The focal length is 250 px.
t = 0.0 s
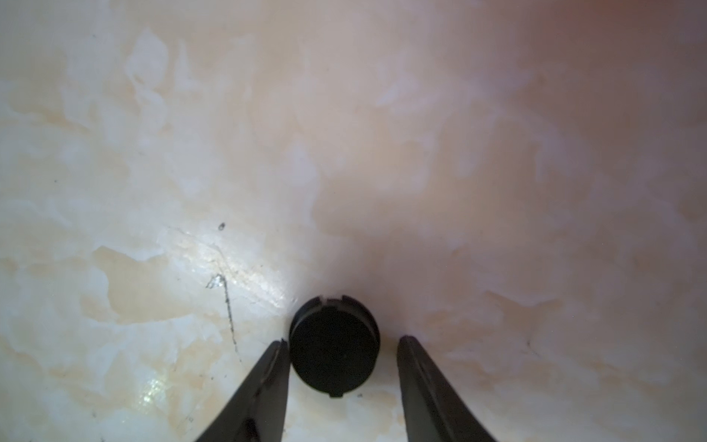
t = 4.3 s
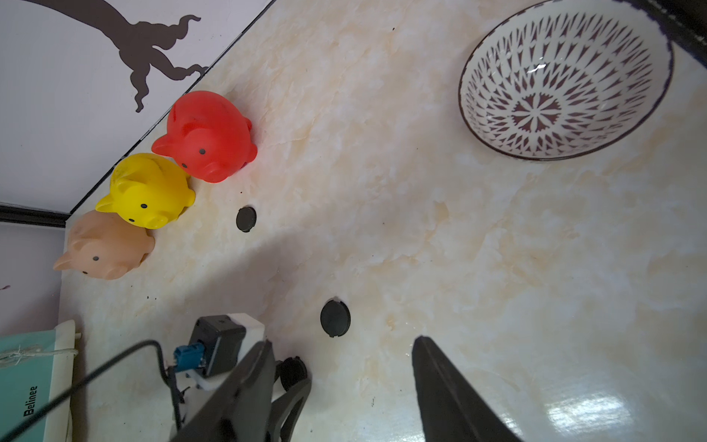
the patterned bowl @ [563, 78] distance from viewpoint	21.0 centimetres
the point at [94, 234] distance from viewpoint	38.6 centimetres
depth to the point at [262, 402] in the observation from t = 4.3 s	8.5 centimetres
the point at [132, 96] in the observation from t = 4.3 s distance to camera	51.3 centimetres
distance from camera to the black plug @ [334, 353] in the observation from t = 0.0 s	9.2 centimetres
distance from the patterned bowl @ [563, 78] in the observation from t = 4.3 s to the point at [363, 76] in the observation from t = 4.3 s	20.8 centimetres
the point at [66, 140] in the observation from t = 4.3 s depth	53.6 centimetres
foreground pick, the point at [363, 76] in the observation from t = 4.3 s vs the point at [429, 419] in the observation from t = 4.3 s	the point at [429, 419] in the observation from t = 4.3 s
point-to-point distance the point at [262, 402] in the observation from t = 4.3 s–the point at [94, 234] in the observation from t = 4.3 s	49.1 centimetres
